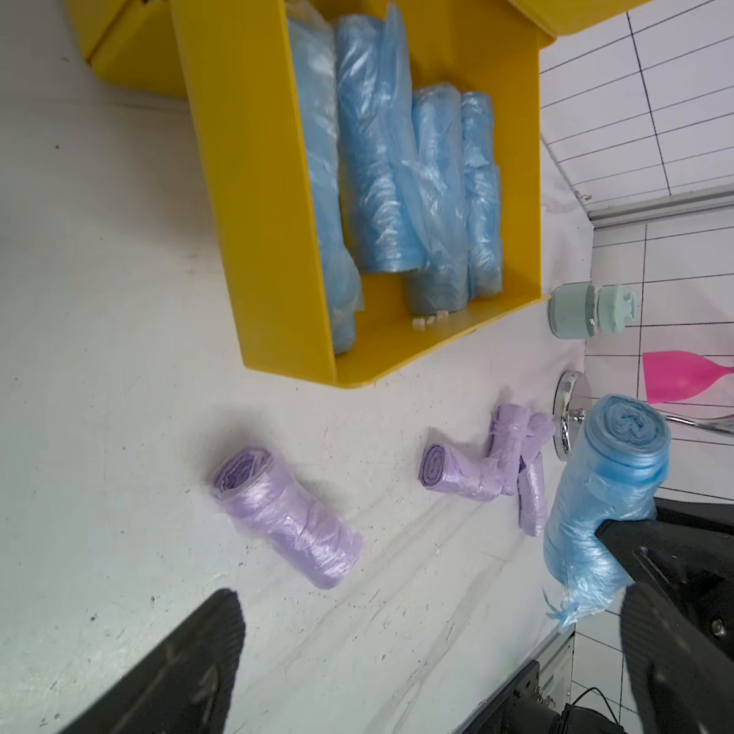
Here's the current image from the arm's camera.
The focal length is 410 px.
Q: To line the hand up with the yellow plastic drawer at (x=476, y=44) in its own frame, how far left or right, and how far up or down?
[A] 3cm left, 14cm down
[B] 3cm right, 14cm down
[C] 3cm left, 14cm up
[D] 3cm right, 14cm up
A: [D] 3cm right, 14cm up
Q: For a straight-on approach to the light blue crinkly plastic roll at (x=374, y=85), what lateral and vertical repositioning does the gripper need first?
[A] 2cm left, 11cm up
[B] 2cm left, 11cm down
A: [A] 2cm left, 11cm up
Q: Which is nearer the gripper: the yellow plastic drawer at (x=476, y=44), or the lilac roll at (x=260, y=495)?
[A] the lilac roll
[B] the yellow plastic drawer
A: [A] the lilac roll
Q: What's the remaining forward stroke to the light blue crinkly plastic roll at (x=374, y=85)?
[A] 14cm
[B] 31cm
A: [A] 14cm
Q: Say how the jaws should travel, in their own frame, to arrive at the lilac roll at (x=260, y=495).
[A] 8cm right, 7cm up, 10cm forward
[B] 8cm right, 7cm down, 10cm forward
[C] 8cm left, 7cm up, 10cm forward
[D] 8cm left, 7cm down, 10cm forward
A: [D] 8cm left, 7cm down, 10cm forward
